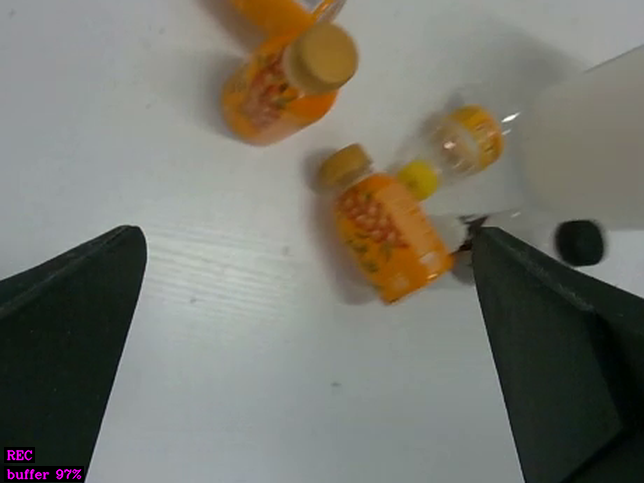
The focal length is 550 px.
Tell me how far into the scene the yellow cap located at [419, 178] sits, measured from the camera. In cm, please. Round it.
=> 45cm.
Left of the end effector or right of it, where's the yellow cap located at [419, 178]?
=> Right.
